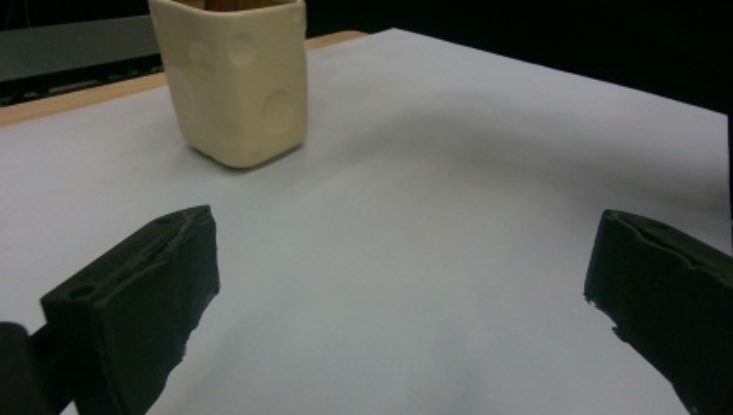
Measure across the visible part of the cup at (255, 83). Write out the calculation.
Actual size ≈ 9.8 cm
Opposite edges: (168, 83), (306, 83)
Size in the image = 306 - 168 = 138 px
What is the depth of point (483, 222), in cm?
26.0
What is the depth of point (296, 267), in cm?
21.5
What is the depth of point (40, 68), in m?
1.398
